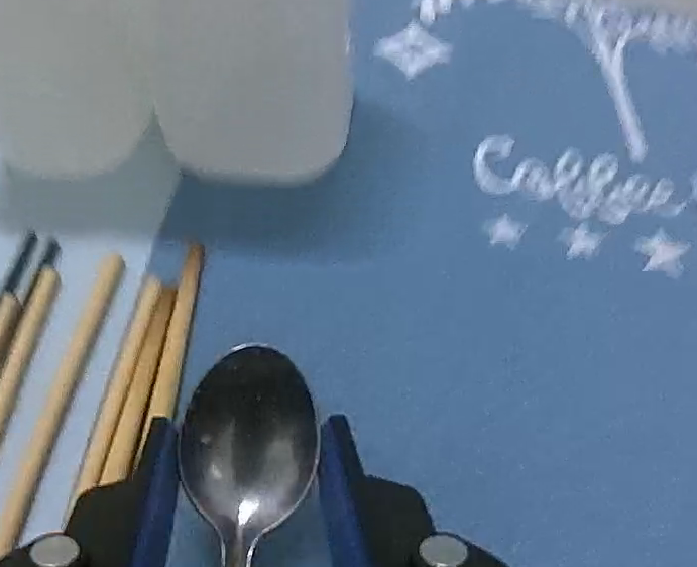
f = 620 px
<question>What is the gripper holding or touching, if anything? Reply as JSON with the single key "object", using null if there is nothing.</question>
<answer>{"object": "metal spoon"}</answer>
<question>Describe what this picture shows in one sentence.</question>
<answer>A gripper has a shiny metal spoon between its jaws over a blue surface printed with white lettering and stars, with several thin wooden sticks to the left and whitish rounded objects at the top.</answer>
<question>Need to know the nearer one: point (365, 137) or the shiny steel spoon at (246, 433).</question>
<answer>the shiny steel spoon at (246, 433)</answer>
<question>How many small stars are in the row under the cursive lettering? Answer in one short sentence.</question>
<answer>There are three small stars in the row.</answer>
